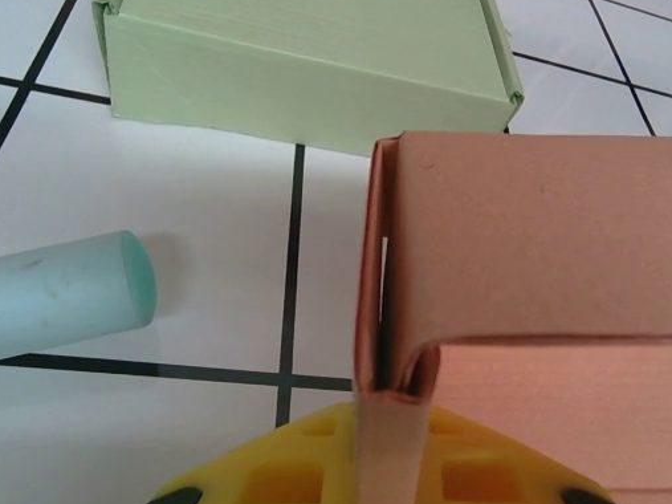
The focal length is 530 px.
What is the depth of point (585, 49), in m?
0.328
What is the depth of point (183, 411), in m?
0.142
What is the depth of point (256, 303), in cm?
16.7
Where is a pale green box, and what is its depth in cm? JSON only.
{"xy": [313, 31], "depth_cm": 18.8}
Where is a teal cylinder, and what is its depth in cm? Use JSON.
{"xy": [80, 289], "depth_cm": 12.0}
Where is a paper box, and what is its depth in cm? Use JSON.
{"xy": [636, 243], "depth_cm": 5.7}
